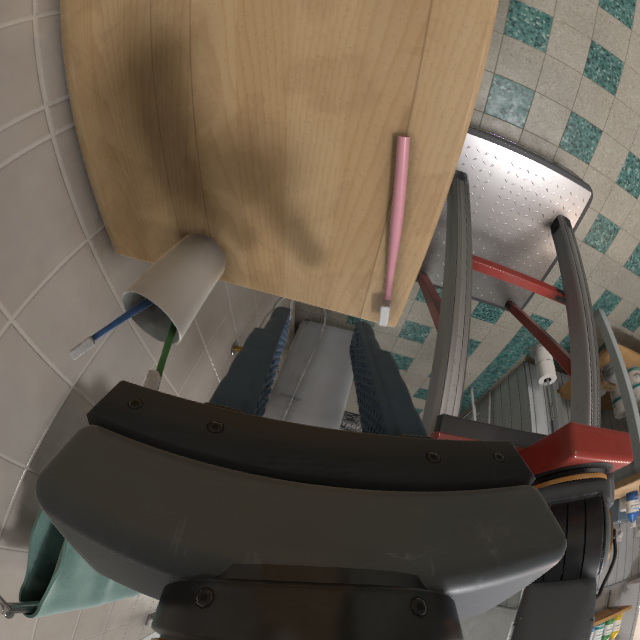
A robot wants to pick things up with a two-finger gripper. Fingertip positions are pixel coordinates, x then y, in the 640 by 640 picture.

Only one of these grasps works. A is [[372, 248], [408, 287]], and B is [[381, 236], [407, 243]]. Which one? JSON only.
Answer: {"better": "B", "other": "slips"}

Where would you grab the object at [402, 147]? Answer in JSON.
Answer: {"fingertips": [[376, 238], [412, 243]]}

